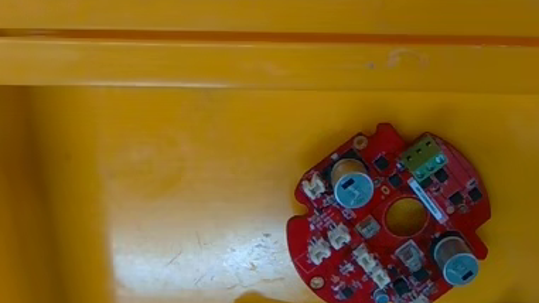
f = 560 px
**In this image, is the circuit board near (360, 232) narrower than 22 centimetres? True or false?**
True

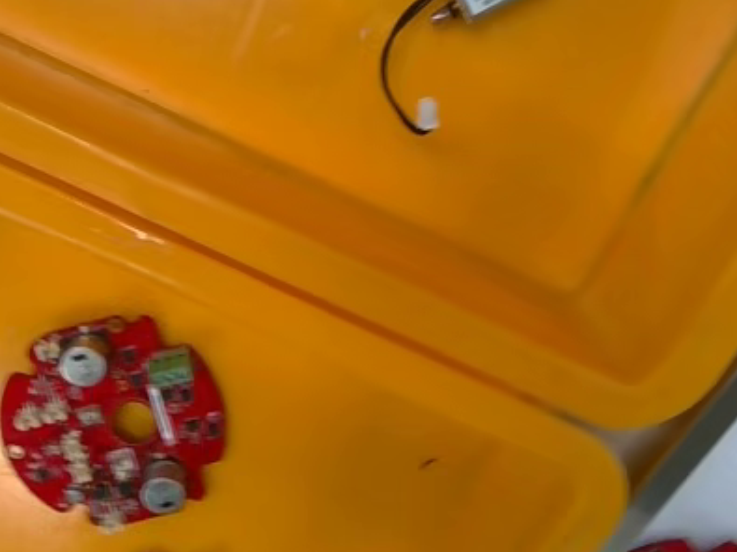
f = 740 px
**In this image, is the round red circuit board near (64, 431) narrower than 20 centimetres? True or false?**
True

